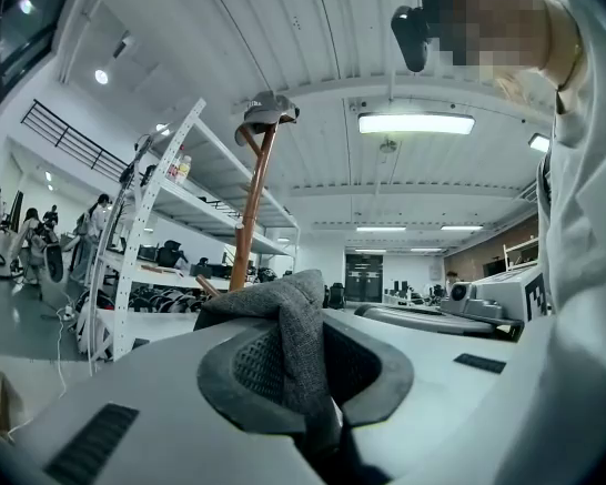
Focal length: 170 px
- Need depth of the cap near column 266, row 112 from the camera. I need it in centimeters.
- 38.0 cm.
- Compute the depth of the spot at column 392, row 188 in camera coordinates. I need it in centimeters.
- 275.5 cm.
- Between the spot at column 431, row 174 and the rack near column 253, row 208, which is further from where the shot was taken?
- The spot at column 431, row 174.
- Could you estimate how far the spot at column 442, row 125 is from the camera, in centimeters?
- 111.3 cm.
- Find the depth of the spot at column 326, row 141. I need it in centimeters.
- 201.0 cm.
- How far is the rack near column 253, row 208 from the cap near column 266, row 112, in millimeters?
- 277 mm.
